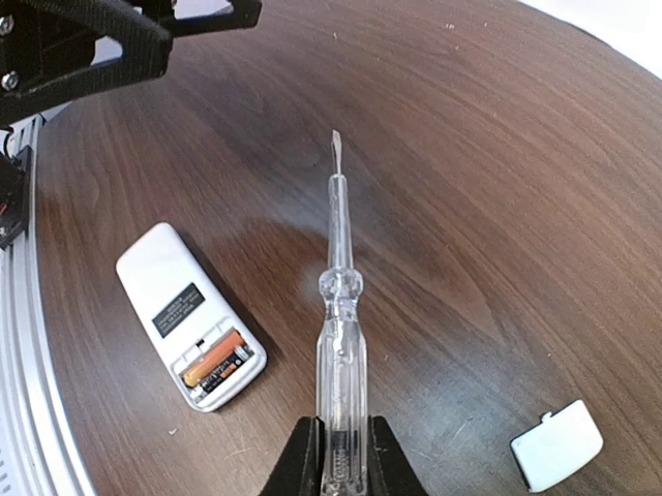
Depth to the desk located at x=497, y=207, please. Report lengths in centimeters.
22.0 centimeters.

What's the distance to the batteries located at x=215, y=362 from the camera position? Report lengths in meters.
0.183 meters.

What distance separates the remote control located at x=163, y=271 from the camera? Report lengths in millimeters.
211 millimeters.

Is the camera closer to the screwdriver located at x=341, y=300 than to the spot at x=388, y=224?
Yes.

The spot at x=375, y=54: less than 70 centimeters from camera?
Yes.

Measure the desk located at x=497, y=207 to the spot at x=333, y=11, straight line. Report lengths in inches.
14.3 inches.

